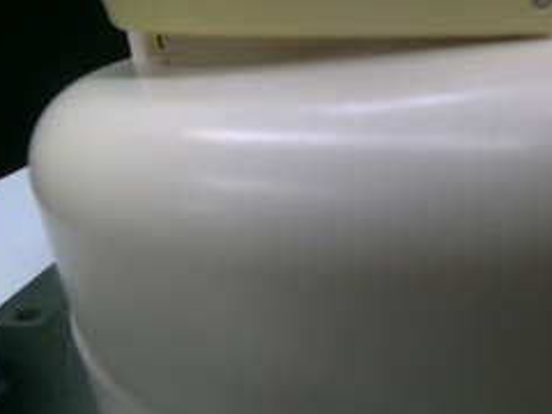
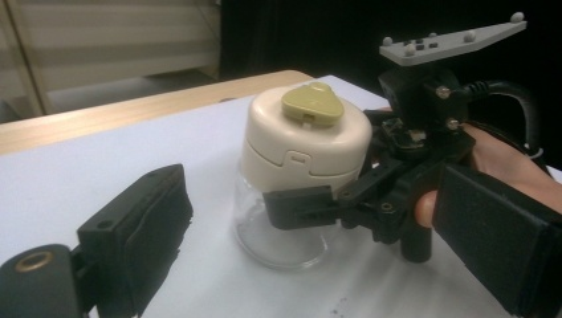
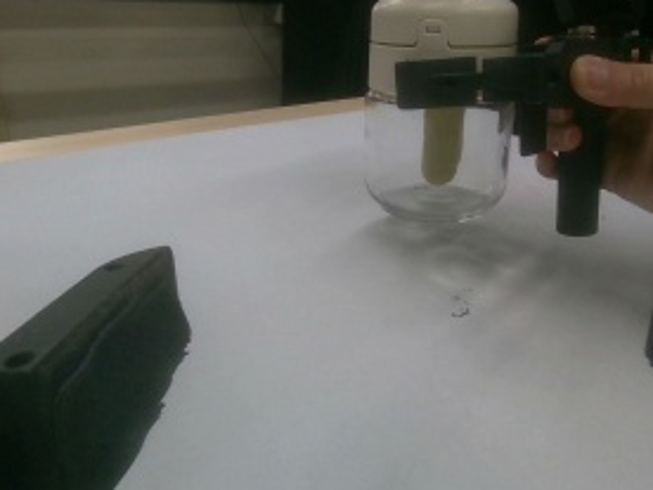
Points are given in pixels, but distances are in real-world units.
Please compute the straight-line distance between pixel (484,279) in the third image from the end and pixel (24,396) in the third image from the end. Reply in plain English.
As the crow flies, pixel (484,279) in the third image from the end to pixel (24,396) in the third image from the end is 2.3 inches.

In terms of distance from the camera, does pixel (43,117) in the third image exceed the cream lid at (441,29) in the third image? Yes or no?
Yes

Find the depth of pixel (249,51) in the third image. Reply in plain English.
The distance between the lens and pixel (249,51) in the third image is 68.3 inches.

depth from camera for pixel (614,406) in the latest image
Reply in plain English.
In camera coordinates, pixel (614,406) in the latest image has a depth of 8.4 inches.

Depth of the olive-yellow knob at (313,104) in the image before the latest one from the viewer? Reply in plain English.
The estimated depth of the olive-yellow knob at (313,104) in the image before the latest one from the camera is 6.1 inches.

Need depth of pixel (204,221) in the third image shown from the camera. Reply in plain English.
From the lens, pixel (204,221) in the third image shown is about 12.9 inches away.

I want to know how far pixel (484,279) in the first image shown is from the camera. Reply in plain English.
Relative to the camera, pixel (484,279) in the first image shown sits at a depth of 1.8 inches.

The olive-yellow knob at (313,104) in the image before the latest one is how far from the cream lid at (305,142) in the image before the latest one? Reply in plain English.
Between the cream lid at (305,142) in the image before the latest one and the olive-yellow knob at (313,104) in the image before the latest one, the distance is 0.9 inches.

